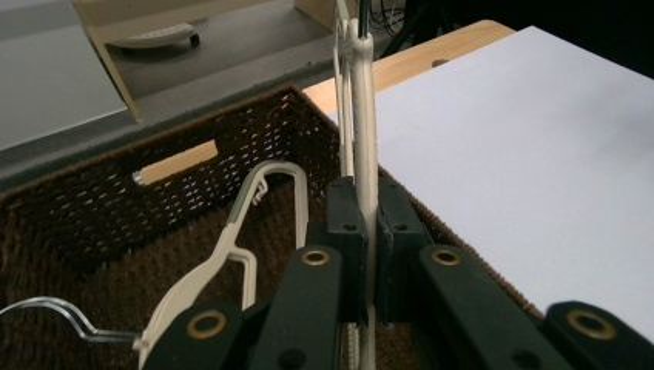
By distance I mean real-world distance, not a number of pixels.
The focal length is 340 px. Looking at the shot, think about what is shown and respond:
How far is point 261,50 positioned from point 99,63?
0.803 metres

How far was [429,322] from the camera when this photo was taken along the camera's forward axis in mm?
72

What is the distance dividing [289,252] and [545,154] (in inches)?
14.65

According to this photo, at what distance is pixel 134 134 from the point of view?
1.325m

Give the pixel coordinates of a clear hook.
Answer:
[45, 301]

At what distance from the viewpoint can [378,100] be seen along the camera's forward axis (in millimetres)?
522

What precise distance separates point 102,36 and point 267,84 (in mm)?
653

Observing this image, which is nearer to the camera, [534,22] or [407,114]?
[407,114]

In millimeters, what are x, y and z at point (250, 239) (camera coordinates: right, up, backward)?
(-81, -57, -351)

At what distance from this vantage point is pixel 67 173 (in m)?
0.259

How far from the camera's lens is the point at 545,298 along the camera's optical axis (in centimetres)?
32.6

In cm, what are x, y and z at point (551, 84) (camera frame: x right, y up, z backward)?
(38.2, 17.2, -56.6)

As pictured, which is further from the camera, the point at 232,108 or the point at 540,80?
the point at 540,80

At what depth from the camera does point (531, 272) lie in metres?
0.344

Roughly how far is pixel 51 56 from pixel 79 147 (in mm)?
330

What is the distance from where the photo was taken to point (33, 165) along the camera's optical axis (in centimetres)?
117.7

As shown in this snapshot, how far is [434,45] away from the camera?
2.219 ft

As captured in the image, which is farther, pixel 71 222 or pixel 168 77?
pixel 168 77
